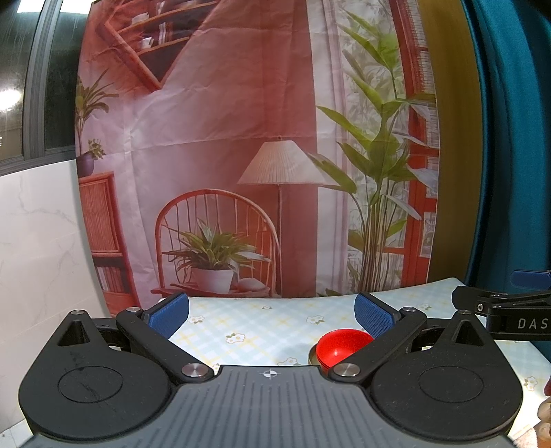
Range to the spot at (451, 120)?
Somewhere near 55.8 centimetres.
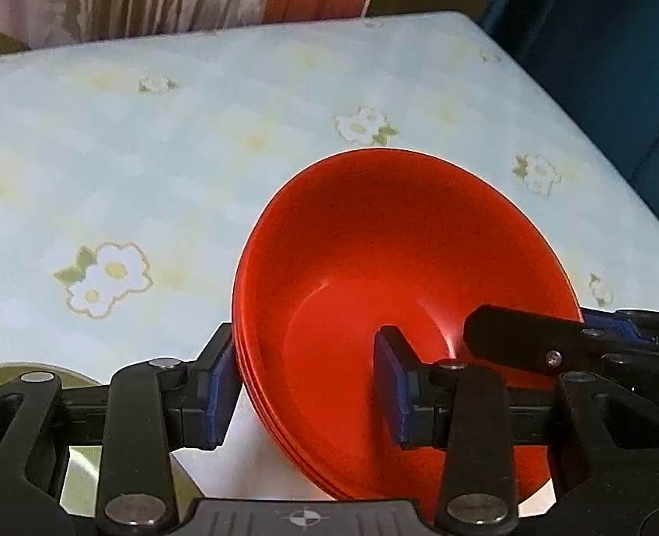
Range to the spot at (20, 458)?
Somewhere near 6.7 centimetres.
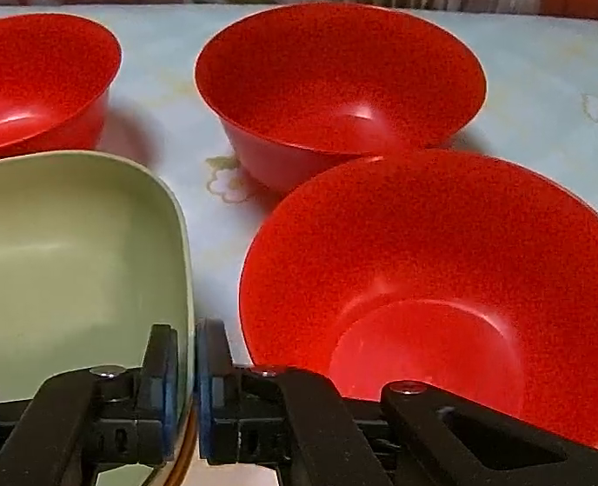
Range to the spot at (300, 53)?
Somewhere near 29.6 centimetres.
